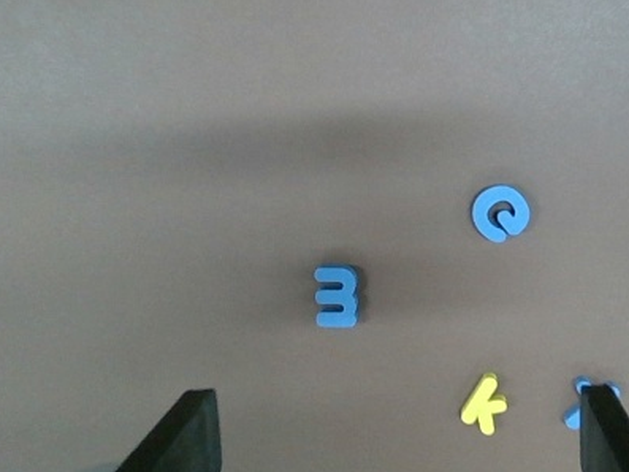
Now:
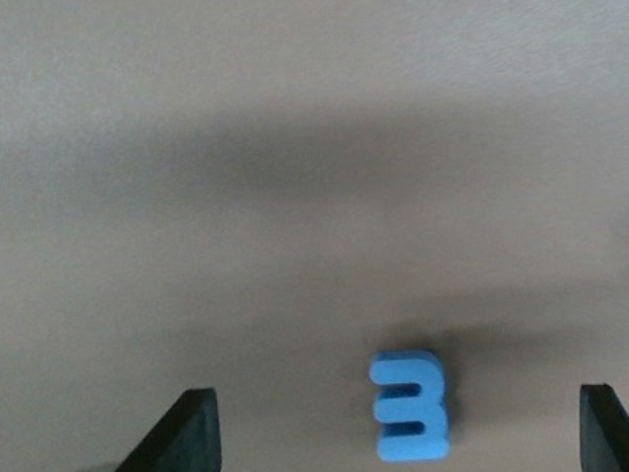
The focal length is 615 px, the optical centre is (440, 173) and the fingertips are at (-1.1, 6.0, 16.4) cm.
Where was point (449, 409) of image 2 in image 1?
[359, 298]
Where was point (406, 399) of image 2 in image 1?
[334, 291]
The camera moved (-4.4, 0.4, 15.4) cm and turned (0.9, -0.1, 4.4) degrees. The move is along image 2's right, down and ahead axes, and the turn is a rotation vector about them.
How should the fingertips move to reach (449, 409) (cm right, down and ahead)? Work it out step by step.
In image 1: (359, 298)
Lens distortion: small
Corrected for the turn = (359, 298) rotated by (-0.9, 0.1, -4.4) degrees = (370, 314)
Disparity in y = 314 − 409 = -95 px
Pixels from centre = 314 − 173 = 141 px
Depth = (focal length × move down − pixels from centre × move ahead) / disparity = (615 × 0.4 − 141 × 15.4) / (-95) = (246 − 2171.4) / (-95) = -1925.4 / (-95) = 20.3 cm
Right of the camera = (x − centre x) × depth / focal length = (449 − 440) × 20.3 / 615 = 0.3 cm
Down from the camera = (y − centre y) × depth / focal length = (409 − 173) × 20.3 / 615 = 7.8 cm
From the fingertips = (right, down, depth) − fingertips = (0.3, 7.8, 20.3) − (-1.1, 6.0, 16.4) = (1.4, 1.8, 3.9) cm
Is that point where the fingertips would close? no
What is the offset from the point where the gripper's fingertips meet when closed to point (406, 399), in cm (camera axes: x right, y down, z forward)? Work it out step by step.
In image 1: (334, 291)
Lens distortion: small
Corrected for the turn = (334, 291) rotated by (-0.9, 0.1, -4.4) degrees = (345, 309)
Disparity in y = 309 − 399 = -90 px
Pixels from centre = 309 − 173 = 136 px
Depth = (focal length × move down − pixels from centre × move ahead) / disparity = (615 × 0.4 − 136 × 15.4) / (-90) = (246 − 2094.4) / (-90) = -1848.4 / (-90) = 20.5 cm
Right of the camera = (x − centre x) × depth / focal length = (406 − 440) × 20.5 / 615 = -1.1 cm
Down from the camera = (y − centre y) × depth / focal length = (399 − 173) × 20.5 / 615 = 7.5 cm
From the fingertips = (right, down, depth) − fingertips = (-1.1, 7.5, 20.5) − (-1.1, 6.0, 16.4) = (0.0, 1.5, 4.1) cm
Is that point where the fingertips would close? no
